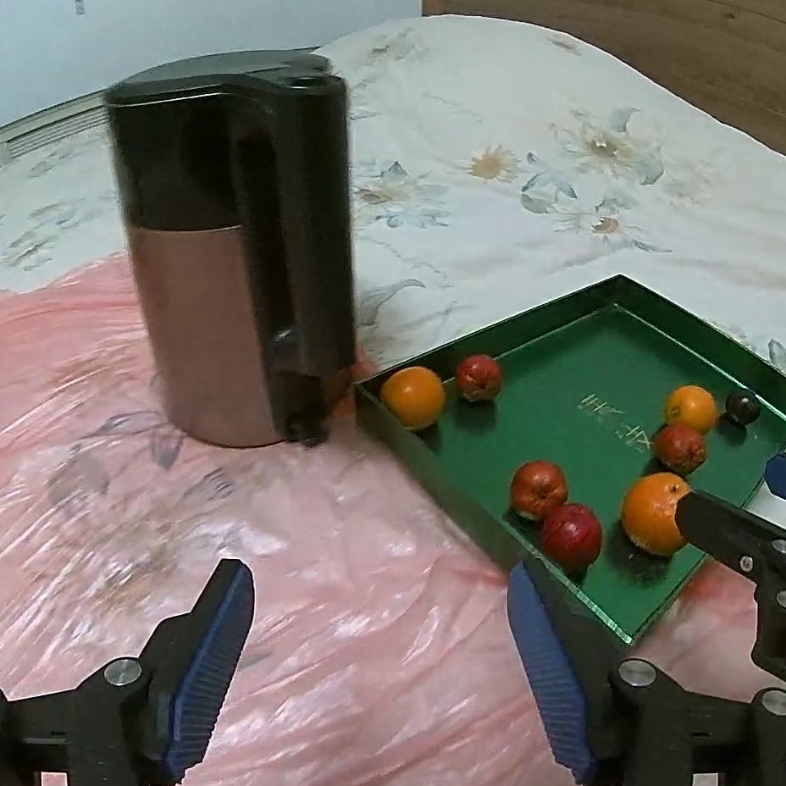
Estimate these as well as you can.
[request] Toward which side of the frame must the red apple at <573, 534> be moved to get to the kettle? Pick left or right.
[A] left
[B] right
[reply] A
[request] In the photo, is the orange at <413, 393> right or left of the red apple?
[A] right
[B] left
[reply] B
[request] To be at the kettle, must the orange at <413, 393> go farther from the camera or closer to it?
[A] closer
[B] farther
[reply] A
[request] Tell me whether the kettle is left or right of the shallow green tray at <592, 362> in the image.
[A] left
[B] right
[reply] A
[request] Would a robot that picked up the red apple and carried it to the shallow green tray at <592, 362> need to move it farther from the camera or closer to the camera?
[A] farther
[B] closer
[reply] A
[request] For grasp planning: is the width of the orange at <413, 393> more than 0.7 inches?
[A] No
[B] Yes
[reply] B
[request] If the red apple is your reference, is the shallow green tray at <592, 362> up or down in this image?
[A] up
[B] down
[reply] A
